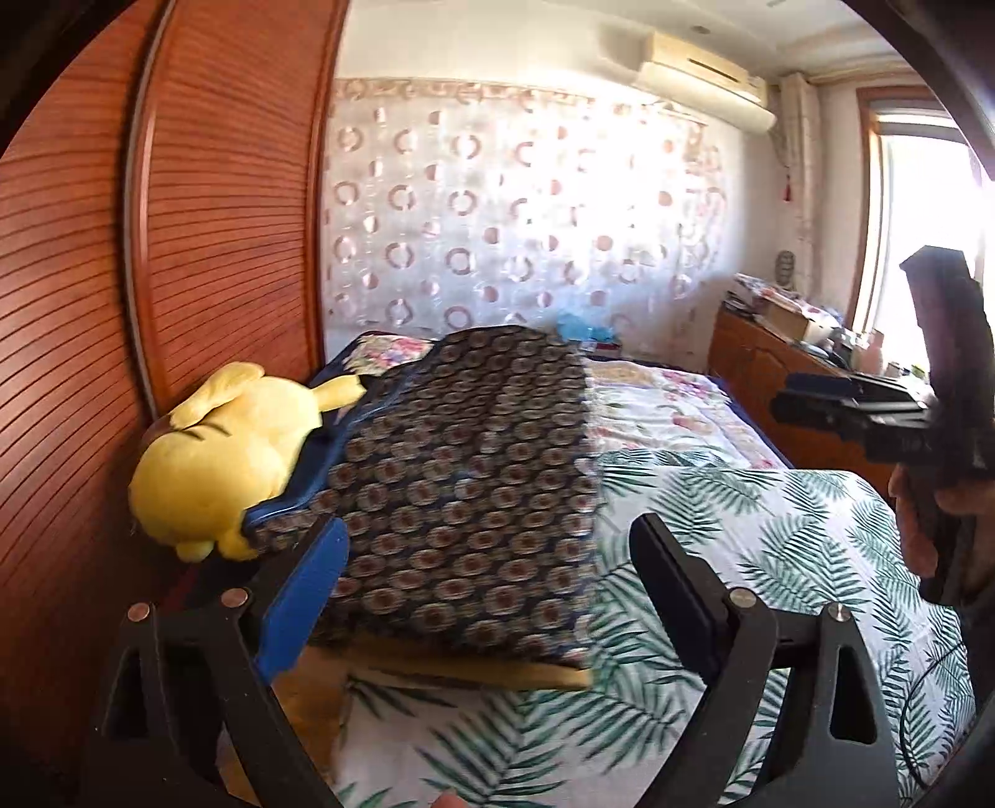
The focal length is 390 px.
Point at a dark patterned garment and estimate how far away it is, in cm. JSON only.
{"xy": [464, 486], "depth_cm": 20.7}
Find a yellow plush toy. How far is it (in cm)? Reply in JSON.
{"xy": [229, 452], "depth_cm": 41.5}
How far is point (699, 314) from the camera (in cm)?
186.3
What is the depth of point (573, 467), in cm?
22.5
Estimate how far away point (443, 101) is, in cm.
137.0
